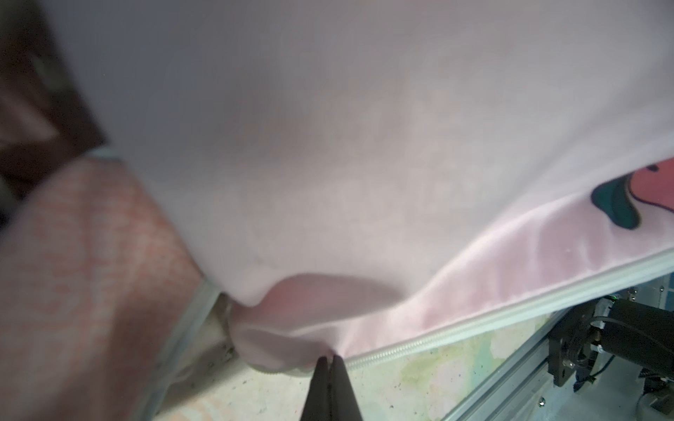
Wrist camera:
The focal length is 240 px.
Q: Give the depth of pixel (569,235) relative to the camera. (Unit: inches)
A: 3.6 in
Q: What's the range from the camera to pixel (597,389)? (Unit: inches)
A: 13.1 in
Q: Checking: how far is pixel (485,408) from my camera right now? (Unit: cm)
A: 22.0 cm
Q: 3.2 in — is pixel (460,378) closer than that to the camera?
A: No
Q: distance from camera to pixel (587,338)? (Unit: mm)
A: 277 mm
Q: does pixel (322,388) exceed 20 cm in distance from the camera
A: No
